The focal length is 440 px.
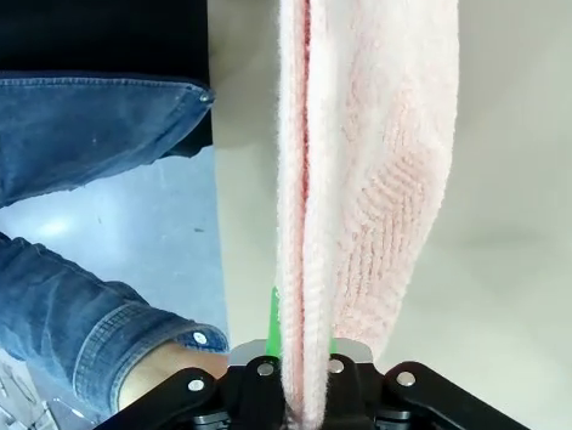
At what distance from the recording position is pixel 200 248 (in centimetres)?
187.2

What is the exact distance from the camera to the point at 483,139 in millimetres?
473

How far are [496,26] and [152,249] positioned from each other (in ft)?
6.055

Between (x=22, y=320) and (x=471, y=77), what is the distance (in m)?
0.527

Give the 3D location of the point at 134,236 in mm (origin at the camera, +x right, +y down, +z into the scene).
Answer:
(-730, 106, 2035)

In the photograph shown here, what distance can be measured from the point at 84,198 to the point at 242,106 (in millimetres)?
1823

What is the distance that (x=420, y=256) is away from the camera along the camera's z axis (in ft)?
1.807

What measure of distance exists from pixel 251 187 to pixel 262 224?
5.5 cm

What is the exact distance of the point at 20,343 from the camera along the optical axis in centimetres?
33.9

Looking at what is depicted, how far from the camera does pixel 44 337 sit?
327mm

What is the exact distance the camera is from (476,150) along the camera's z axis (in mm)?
481

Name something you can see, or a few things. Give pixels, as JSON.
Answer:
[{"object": "towel", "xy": [373, 140]}]

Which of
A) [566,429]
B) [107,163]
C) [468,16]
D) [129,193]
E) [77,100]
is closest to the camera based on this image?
[77,100]

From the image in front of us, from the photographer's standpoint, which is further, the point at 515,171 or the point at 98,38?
the point at 515,171

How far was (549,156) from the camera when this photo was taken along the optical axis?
0.446m

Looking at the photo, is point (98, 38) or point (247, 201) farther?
point (247, 201)

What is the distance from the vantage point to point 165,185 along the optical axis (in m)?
1.845

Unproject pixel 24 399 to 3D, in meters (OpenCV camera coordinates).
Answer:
(-2.558, 1.815, 3.522)
